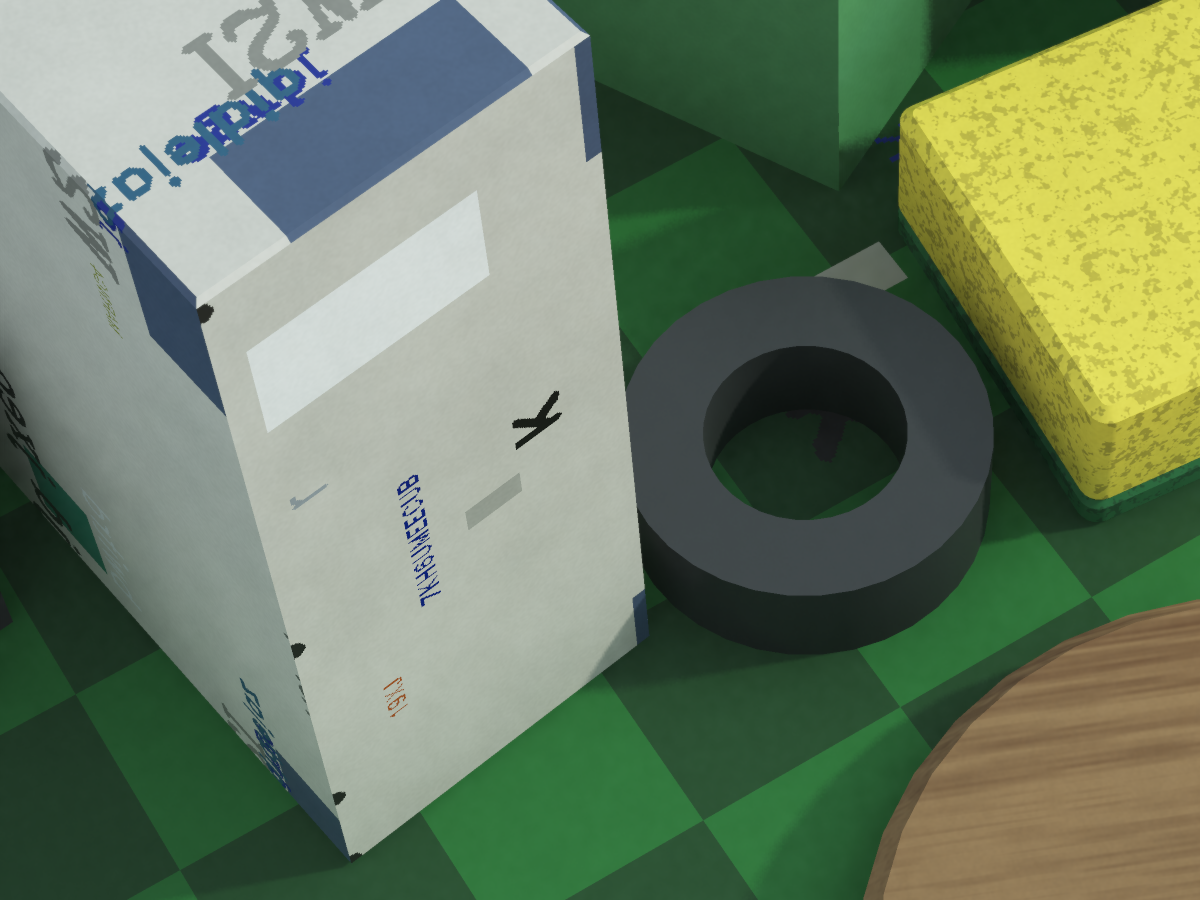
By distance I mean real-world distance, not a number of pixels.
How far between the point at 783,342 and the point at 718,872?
8.6 cm

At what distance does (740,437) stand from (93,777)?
117 millimetres

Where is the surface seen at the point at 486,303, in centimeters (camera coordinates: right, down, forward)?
(-1.5, -1.9, 45.7)

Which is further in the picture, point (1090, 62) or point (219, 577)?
point (1090, 62)

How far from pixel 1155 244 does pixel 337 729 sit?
0.150 metres

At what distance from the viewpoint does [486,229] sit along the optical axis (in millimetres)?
445

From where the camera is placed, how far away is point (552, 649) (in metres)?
0.540

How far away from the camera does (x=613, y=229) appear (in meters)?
0.602

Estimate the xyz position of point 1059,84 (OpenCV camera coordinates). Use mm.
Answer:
(74, -59, 572)

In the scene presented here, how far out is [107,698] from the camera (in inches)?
22.09

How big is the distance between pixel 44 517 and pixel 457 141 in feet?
0.576

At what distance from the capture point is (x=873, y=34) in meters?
0.583

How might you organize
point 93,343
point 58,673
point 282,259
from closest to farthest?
point 282,259 → point 93,343 → point 58,673

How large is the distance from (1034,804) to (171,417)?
0.149 meters

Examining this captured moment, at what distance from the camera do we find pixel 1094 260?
554 mm

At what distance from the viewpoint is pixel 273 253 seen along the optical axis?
0.417m

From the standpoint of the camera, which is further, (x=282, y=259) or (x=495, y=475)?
(x=495, y=475)

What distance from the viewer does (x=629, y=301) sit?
595 mm

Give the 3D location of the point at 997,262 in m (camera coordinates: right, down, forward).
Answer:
(0.062, -0.029, 0.556)

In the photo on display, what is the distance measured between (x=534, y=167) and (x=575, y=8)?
0.166 m

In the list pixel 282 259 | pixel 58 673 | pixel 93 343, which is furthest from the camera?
pixel 58 673

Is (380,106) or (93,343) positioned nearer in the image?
(380,106)

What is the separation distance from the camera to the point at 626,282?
0.597 meters
